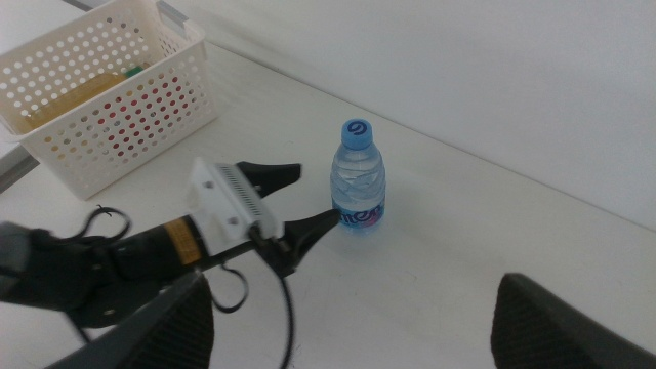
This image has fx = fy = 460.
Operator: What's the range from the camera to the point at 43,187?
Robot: 65.7 centimetres
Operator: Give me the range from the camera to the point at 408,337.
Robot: 50.6 centimetres
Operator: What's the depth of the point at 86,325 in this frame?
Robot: 37.1 centimetres
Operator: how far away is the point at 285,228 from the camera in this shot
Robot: 44.0 centimetres
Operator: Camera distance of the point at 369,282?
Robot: 54.8 centimetres
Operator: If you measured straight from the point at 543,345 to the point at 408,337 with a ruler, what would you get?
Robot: 43.7 centimetres
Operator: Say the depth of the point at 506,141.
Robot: 61.5 centimetres
